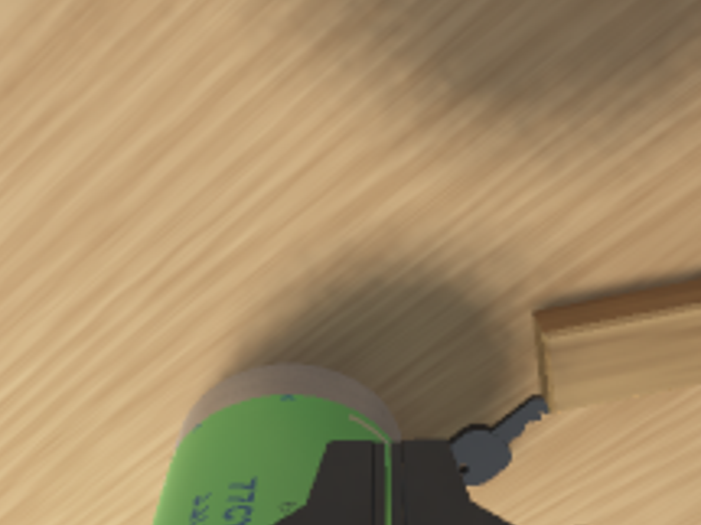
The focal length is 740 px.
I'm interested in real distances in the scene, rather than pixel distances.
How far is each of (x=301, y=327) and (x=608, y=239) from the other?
0.086 m

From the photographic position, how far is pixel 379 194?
0.617 feet

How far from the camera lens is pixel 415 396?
21.5 centimetres

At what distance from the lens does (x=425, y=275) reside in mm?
198

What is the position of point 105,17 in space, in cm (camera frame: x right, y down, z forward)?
(-5.4, -5.4, 16.9)

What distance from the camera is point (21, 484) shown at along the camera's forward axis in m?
0.224

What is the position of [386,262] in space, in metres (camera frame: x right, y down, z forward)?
(0.010, 0.000, 0.196)

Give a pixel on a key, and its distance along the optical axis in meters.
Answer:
(493, 441), 0.218 meters

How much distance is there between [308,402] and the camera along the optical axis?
0.193 m

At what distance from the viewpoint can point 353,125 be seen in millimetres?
181

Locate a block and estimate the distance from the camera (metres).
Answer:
[663,337], 0.191 metres

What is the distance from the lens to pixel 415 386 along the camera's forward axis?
0.213 m

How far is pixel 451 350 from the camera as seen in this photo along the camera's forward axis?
8.20 inches
